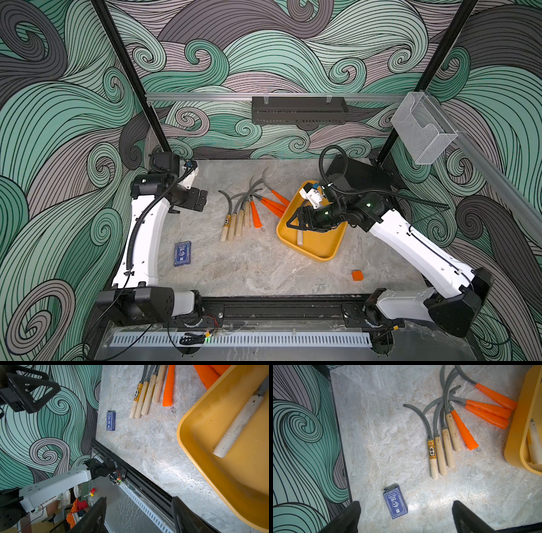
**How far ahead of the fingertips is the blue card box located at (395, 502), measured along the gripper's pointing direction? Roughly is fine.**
approximately 0.16 m

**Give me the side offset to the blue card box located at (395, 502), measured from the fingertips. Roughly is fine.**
left: 0.04 m

